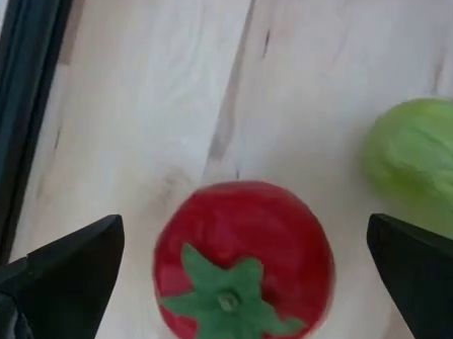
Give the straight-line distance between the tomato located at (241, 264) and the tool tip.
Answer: around 0.012m
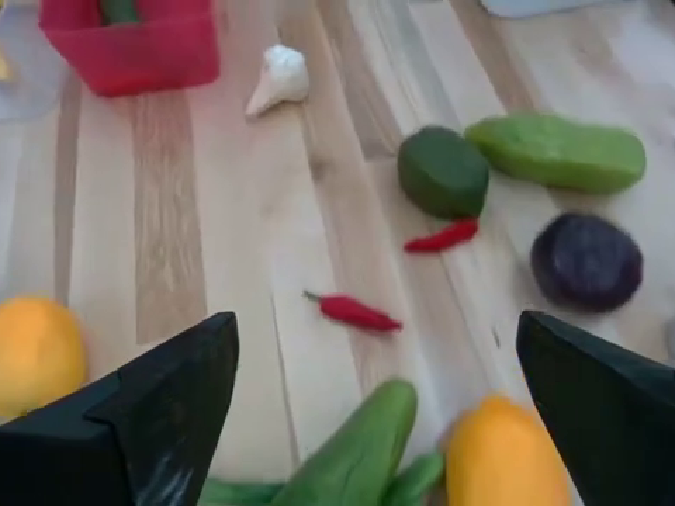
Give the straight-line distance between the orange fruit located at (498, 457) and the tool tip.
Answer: around 0.149m
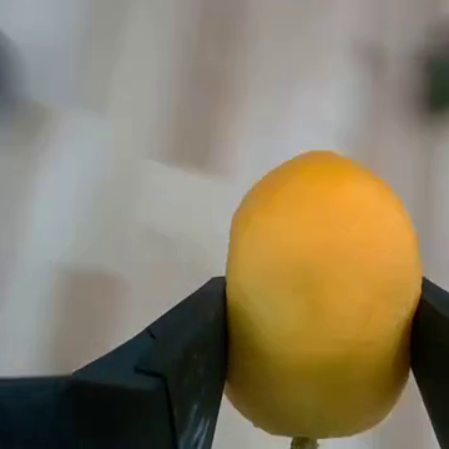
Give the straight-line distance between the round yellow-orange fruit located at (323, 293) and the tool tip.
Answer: around 0.024m
